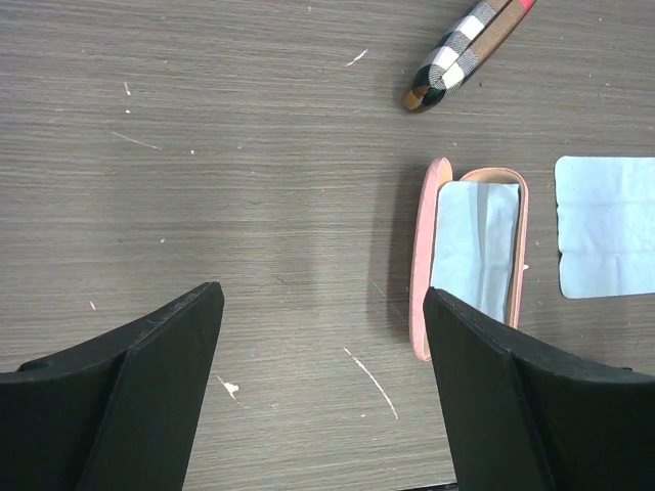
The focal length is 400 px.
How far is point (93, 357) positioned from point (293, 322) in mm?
252

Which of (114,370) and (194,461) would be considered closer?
(114,370)

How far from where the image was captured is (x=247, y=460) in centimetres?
31.9

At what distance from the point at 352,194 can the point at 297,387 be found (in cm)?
16.5

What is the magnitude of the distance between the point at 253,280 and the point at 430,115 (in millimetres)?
210

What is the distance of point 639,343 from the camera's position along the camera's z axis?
1.298 ft

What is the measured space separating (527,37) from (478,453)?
15.84 inches

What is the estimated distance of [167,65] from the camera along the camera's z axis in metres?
0.31

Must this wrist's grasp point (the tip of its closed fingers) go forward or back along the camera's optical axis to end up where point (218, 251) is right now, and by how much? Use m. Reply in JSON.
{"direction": "forward", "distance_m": 0.166}

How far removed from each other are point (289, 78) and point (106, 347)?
292 millimetres

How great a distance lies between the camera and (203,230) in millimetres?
314

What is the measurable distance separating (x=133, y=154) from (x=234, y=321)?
0.15 metres

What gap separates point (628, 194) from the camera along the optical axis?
1.295 feet

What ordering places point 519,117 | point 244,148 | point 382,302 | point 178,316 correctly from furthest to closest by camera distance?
1. point 519,117
2. point 382,302
3. point 244,148
4. point 178,316

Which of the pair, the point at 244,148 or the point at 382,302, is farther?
the point at 382,302

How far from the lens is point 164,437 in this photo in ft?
0.32

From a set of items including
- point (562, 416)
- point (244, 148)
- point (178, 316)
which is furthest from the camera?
point (244, 148)

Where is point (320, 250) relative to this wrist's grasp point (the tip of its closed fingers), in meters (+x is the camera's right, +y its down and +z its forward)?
(-0.004, -0.015, 0.183)

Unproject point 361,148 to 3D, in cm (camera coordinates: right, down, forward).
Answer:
(2.9, -8.3, 34.0)

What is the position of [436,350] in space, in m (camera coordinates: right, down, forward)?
(0.036, 0.034, 0.132)

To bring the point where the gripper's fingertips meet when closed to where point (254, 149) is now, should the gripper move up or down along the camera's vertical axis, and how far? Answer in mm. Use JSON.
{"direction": "up", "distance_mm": 95}

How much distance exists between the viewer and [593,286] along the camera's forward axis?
1.264ft

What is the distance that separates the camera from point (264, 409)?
322 millimetres

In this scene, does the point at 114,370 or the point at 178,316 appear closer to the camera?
the point at 114,370

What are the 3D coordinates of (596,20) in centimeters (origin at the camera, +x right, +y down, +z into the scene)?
(26.3, -22.2, 38.9)

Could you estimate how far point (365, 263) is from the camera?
34.0 centimetres

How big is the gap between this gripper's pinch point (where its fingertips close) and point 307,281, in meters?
0.18
